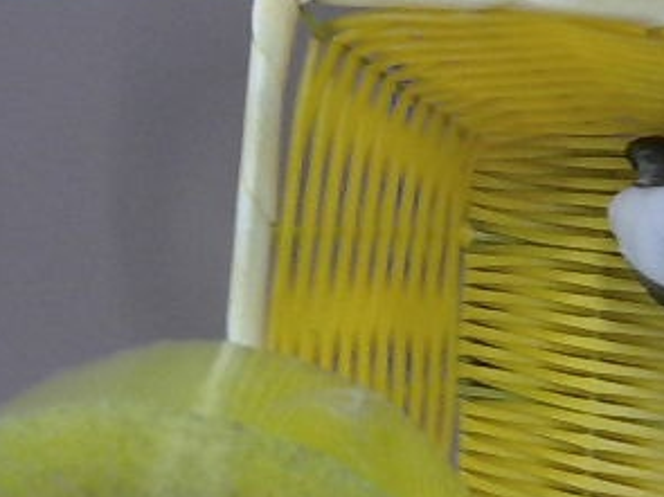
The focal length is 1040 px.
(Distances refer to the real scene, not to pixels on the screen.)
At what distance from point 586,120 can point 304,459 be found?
20.4cm

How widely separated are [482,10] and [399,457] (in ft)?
0.462

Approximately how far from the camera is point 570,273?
310 millimetres

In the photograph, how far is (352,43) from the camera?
0.871ft

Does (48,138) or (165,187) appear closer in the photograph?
(165,187)

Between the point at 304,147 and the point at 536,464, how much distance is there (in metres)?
0.127

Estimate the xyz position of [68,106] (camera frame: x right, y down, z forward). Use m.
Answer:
(-0.105, -0.057, 0.418)

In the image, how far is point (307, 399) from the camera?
122mm

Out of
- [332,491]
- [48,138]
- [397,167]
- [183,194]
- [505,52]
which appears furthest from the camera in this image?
[48,138]

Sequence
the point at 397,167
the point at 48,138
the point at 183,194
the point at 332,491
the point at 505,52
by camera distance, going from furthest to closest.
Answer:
the point at 48,138 > the point at 183,194 > the point at 397,167 > the point at 505,52 > the point at 332,491

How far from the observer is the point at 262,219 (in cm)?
26.0

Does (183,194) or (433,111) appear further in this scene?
(183,194)

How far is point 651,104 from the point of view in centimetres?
26.7

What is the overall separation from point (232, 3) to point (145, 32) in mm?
42

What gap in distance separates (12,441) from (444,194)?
0.689 ft

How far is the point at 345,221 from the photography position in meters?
0.281

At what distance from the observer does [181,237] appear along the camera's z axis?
0.392 m

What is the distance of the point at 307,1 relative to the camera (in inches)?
9.83

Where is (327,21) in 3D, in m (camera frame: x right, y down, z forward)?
(-0.001, -0.057, 0.256)

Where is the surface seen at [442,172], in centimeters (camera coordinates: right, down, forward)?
(3.3, -2.3, 30.8)

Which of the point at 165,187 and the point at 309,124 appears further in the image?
the point at 165,187

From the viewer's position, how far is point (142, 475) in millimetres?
110
